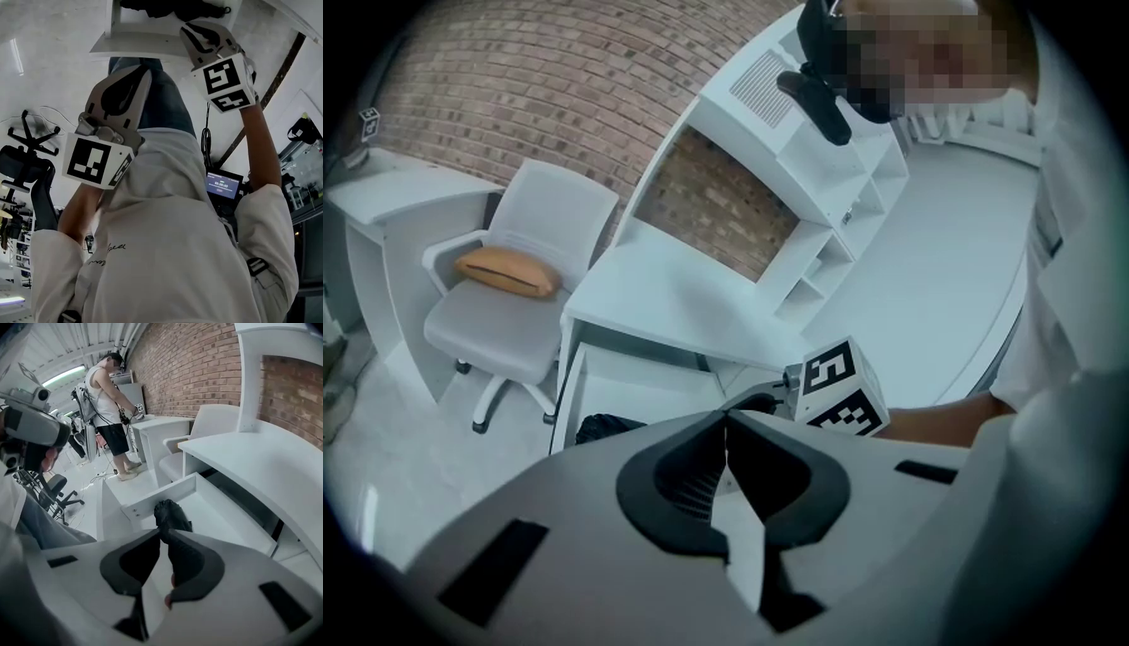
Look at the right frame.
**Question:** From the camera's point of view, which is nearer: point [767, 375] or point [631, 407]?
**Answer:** point [631, 407]

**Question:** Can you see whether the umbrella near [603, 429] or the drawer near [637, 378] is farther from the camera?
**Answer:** drawer

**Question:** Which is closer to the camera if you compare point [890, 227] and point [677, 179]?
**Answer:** point [677, 179]

